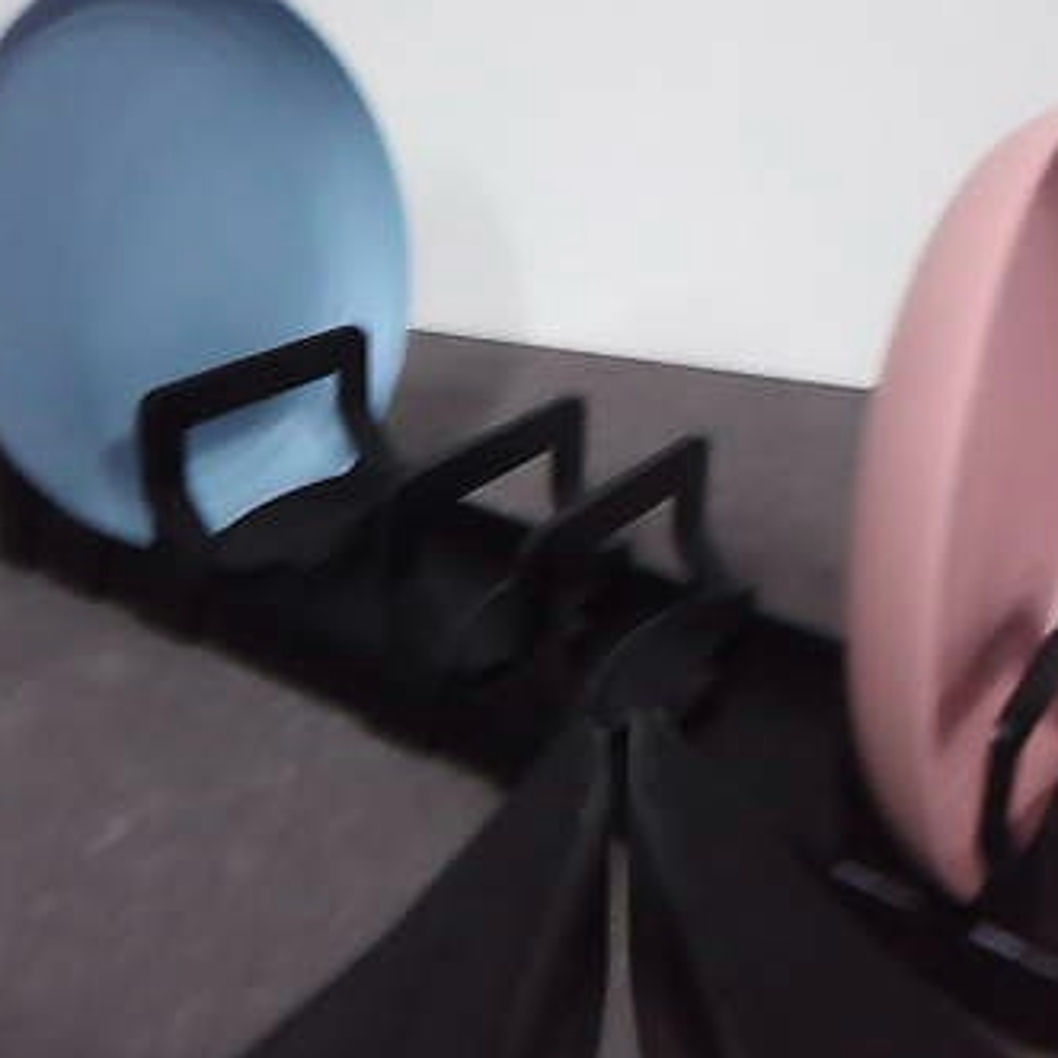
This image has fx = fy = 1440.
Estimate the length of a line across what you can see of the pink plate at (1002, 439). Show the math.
Actual size ≈ 17.7 cm
Edge pixels: (937, 873), (1054, 109)
Apparent size = sqrt((1054 - 937)^2 + (873 - 109)^2) = 773 px
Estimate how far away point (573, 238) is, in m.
0.743
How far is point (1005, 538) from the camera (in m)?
0.420
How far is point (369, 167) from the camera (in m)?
0.560
